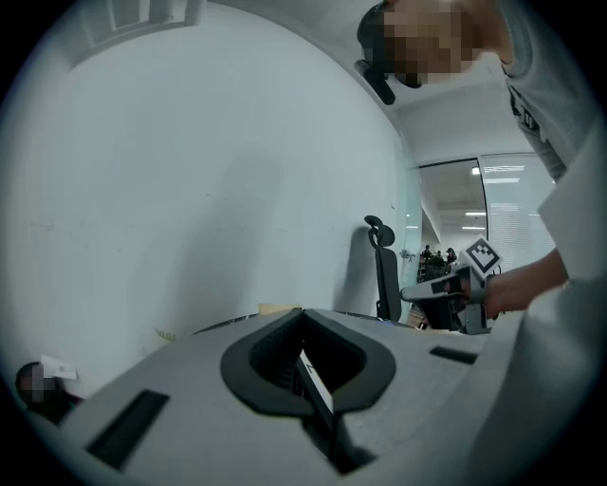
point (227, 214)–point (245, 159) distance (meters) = 0.21
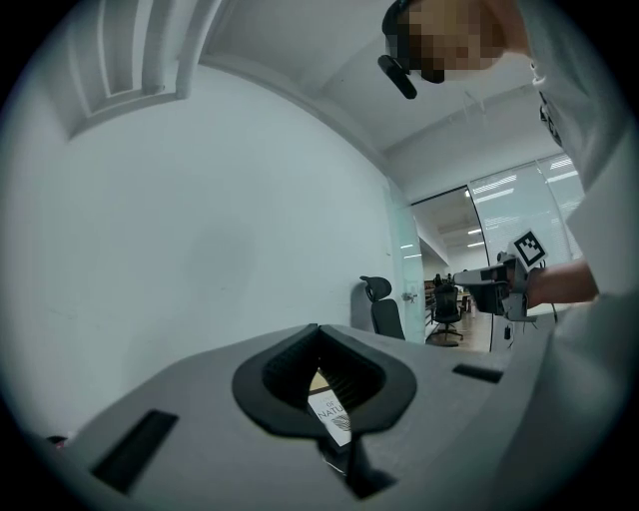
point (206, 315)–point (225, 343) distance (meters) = 0.13
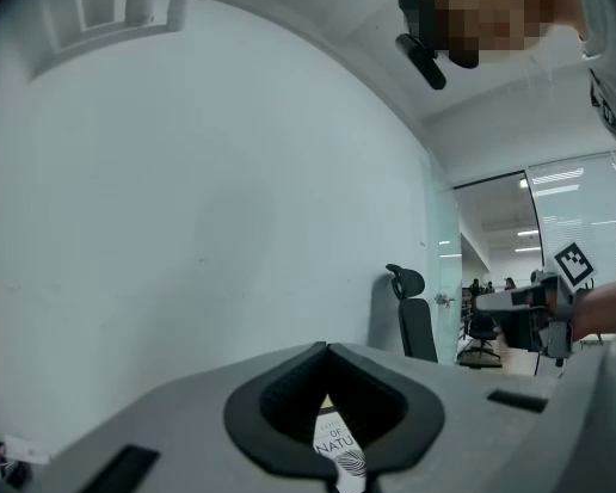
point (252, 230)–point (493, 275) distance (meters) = 9.08
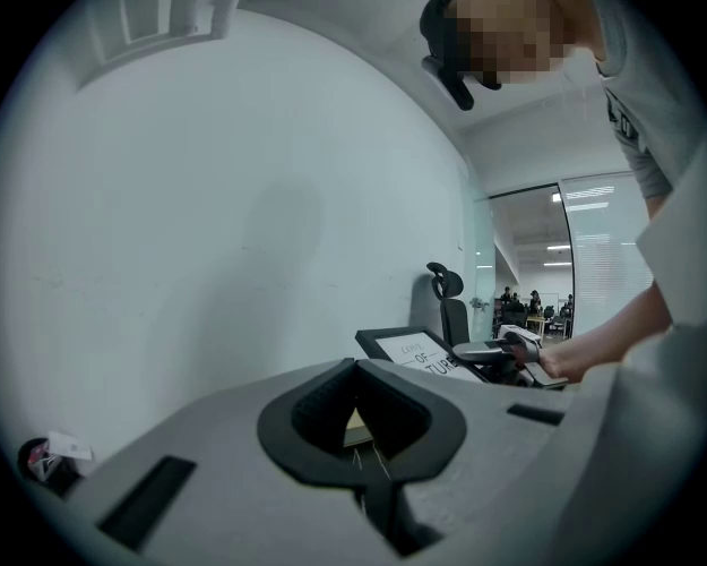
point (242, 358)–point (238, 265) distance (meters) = 0.26
